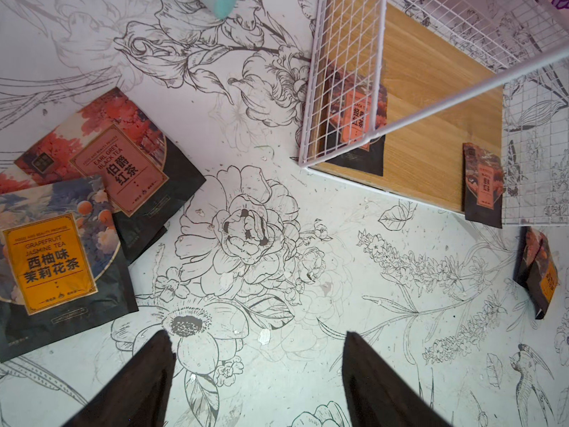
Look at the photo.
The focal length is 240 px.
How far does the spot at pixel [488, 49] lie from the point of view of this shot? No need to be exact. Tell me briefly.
The spot at pixel [488, 49] sits 0.38 m from the camera.
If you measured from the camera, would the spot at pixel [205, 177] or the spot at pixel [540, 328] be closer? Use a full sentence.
Between the spot at pixel [205, 177] and the spot at pixel [540, 328], the one that comes first in depth is the spot at pixel [205, 177].
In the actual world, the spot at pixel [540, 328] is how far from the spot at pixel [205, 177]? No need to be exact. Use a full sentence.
A string stretched from the spot at pixel [540, 328] to the spot at pixel [205, 177] would measure 0.53 m.
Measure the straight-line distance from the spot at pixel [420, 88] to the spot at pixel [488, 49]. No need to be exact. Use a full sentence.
The distance of the spot at pixel [420, 88] from the spot at pixel [488, 49] is about 0.19 m.
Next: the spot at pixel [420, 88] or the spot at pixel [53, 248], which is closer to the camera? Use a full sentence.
When the spot at pixel [420, 88] and the spot at pixel [53, 248] are compared by distance to the camera, the closer is the spot at pixel [53, 248].
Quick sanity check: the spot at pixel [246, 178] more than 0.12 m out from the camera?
yep
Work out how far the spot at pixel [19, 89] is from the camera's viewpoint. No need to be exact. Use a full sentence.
In camera coordinates, the spot at pixel [19, 89] has a depth of 0.13 m.
